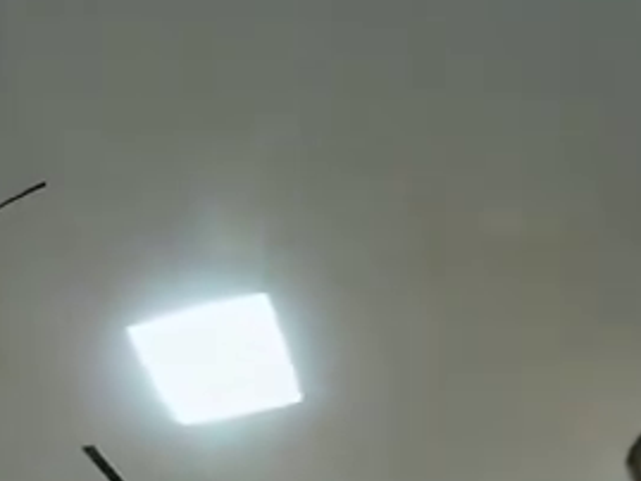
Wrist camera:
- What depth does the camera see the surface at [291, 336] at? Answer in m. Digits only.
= 1.96
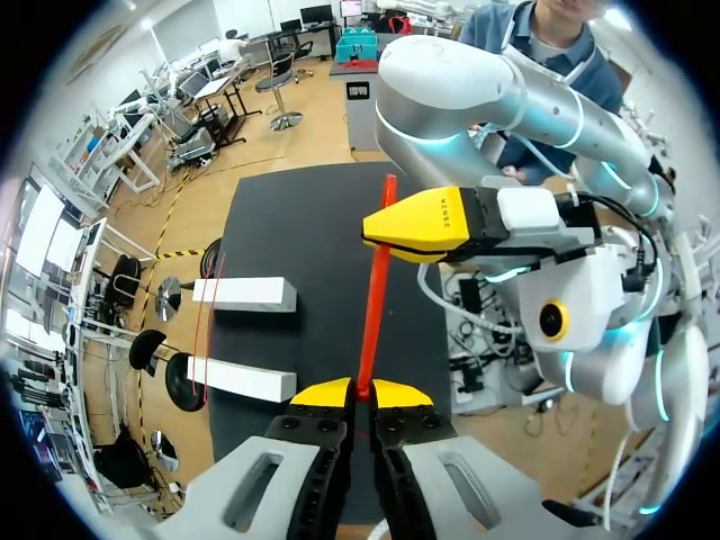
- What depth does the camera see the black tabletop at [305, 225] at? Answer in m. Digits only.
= 0.71
